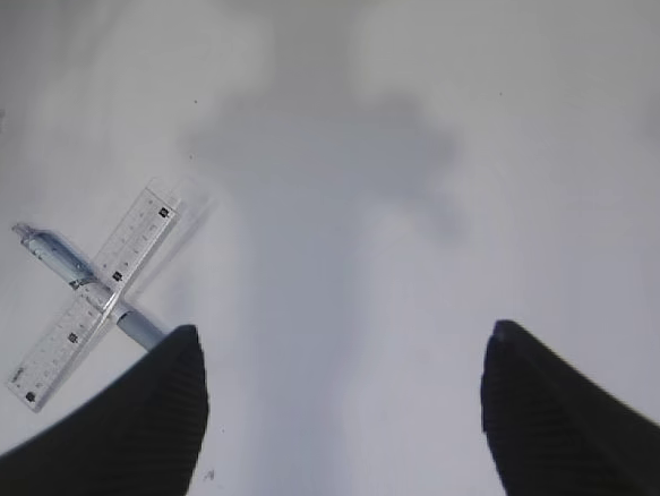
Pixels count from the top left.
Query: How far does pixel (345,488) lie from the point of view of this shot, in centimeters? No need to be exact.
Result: The camera is 34 cm from pixel (345,488).
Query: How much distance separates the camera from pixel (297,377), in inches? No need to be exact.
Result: I'd say 13 in.
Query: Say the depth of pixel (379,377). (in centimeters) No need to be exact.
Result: Around 34 cm.
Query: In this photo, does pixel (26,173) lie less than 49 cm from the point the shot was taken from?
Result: Yes
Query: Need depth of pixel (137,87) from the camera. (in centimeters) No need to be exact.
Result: Looks like 36 cm.
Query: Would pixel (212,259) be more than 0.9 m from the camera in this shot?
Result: No
